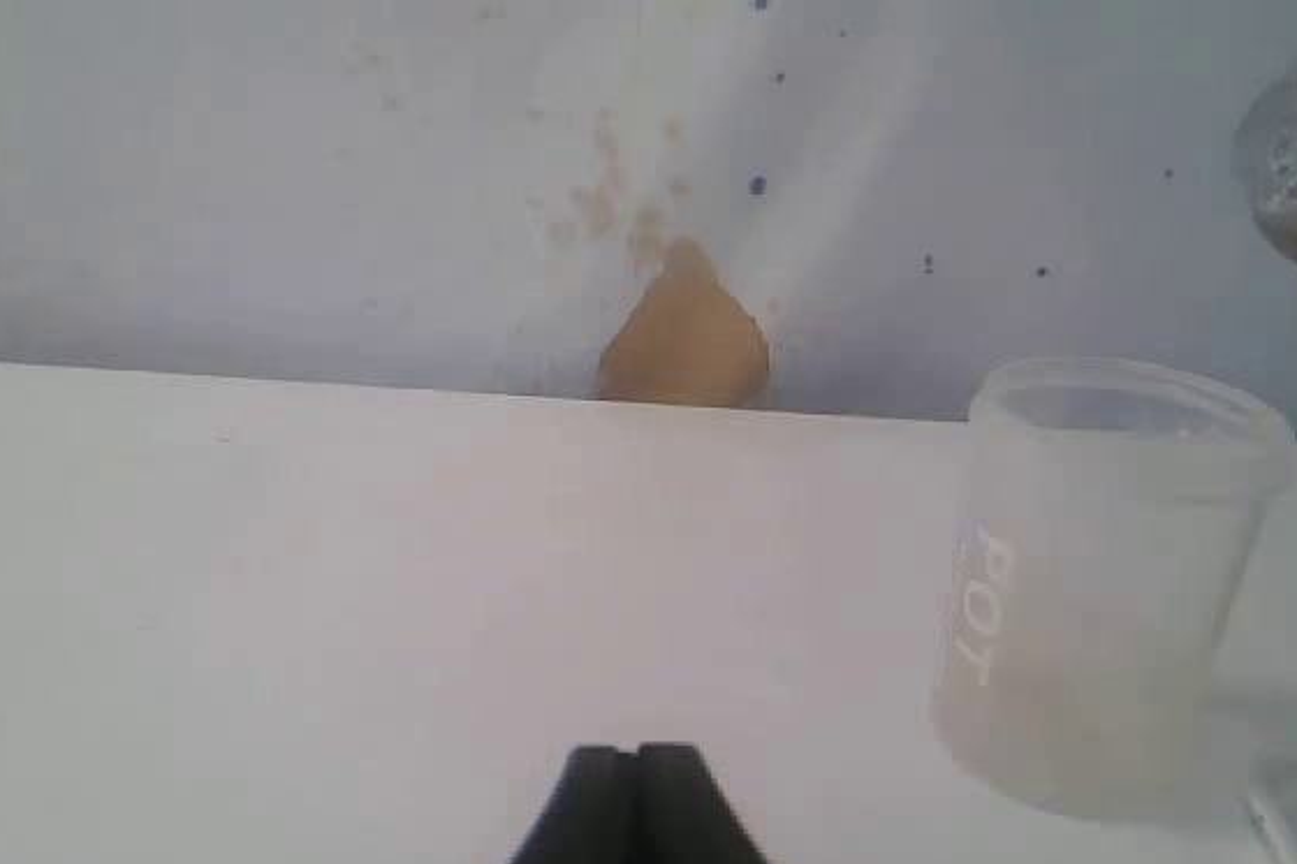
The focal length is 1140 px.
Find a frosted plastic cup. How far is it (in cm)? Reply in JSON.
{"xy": [1119, 480], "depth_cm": 34.0}
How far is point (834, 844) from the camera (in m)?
0.377
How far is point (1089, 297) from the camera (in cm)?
66.0
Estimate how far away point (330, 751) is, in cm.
40.1
